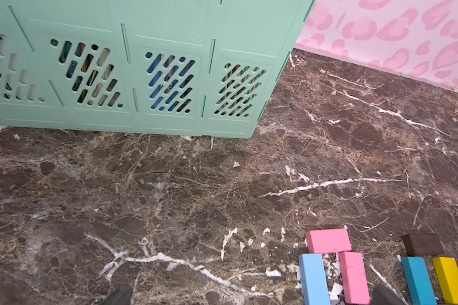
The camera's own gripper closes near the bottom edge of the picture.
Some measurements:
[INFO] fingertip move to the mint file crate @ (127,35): left 114 millimeters / up 81 millimeters / forward 191 millimeters
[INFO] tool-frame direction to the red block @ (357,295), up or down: down
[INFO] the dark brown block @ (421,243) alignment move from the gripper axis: right 271 millimeters / down 202 millimeters
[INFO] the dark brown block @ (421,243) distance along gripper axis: 235 millimeters
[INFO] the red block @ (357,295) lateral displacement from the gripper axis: right 137 millimeters
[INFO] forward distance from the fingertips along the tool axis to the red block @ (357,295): 151 millimeters
